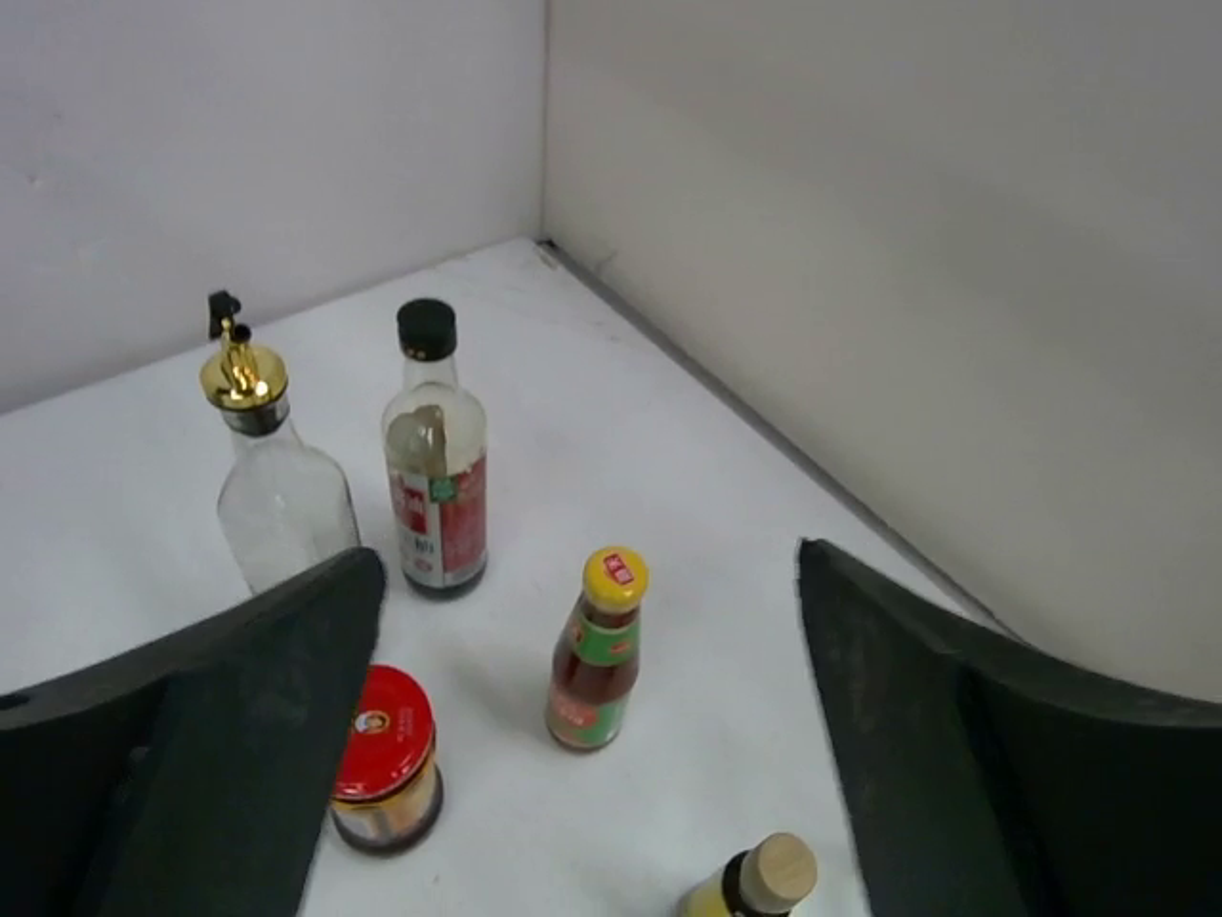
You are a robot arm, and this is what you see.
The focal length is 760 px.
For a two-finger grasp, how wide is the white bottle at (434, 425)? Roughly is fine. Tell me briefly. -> Around 6 cm, I'd say.
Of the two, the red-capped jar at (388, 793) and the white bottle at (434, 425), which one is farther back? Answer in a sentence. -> The more distant is the white bottle.
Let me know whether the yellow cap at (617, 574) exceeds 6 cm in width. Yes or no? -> no
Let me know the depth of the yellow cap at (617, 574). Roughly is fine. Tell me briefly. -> Roughly 38 cm.
